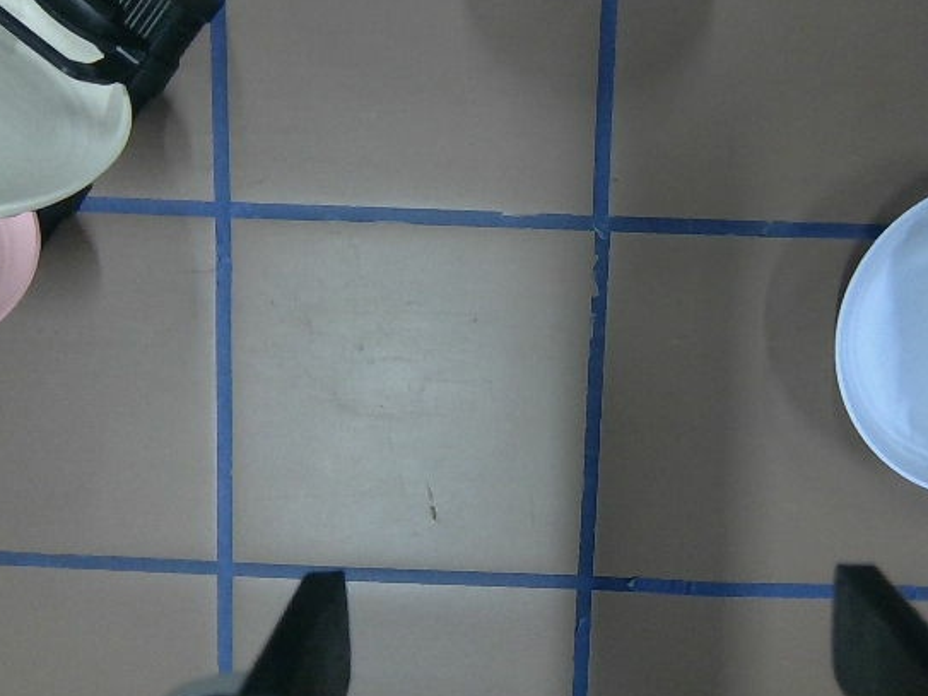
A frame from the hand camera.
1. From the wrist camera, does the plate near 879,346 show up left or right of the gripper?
Right.
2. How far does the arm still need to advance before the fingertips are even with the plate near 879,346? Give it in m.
0.349 meters.
